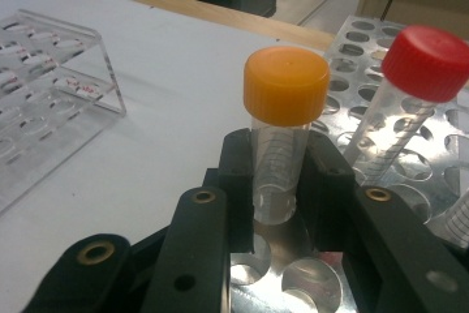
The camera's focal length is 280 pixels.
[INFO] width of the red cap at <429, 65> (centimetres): 1.9
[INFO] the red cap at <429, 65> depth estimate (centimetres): 6.7
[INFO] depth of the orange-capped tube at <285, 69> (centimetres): 5.8
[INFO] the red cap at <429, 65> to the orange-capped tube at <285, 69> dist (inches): 1.4
